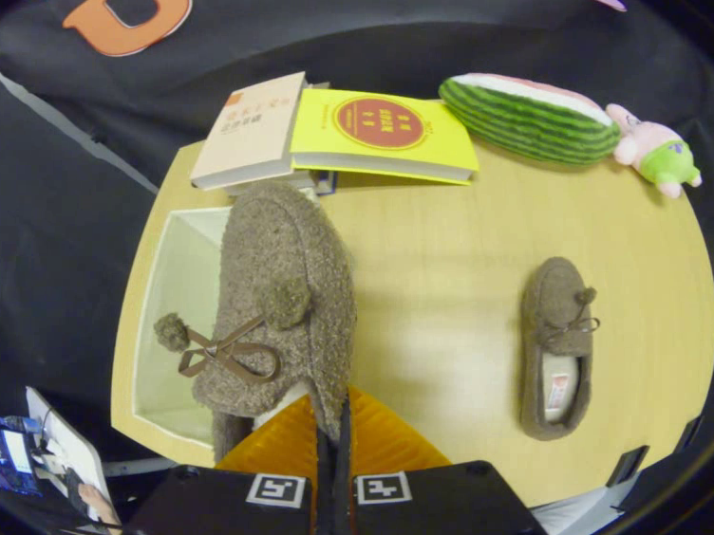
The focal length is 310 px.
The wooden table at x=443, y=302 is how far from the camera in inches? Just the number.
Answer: 14.1
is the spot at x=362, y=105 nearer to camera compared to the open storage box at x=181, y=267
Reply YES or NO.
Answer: NO.
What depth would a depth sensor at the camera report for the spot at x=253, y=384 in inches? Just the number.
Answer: 4.6
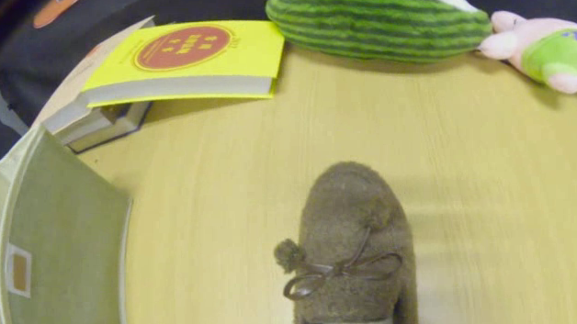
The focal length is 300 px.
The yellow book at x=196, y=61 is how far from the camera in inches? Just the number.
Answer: 13.6
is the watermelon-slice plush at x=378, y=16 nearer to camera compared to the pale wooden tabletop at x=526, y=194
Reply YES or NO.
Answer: NO.
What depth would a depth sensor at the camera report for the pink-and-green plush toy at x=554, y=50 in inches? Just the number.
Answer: 8.9
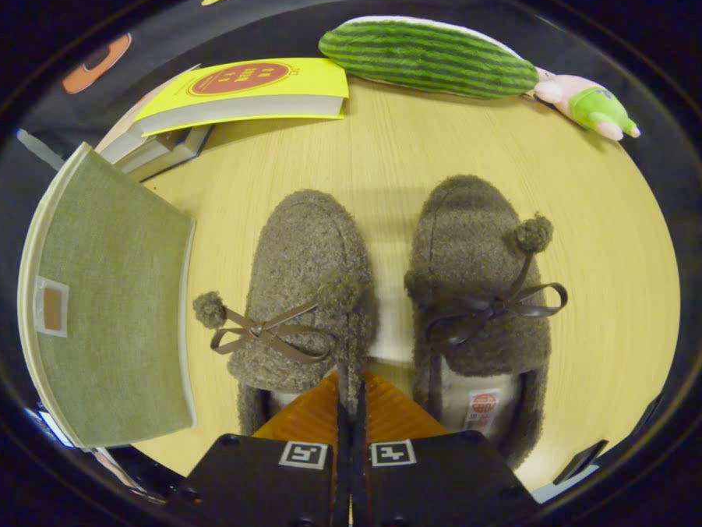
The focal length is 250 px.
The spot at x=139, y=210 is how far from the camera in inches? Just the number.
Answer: 6.2
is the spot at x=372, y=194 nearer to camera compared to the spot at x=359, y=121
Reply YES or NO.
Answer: YES.
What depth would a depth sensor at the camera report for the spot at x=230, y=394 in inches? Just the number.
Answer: 6.9
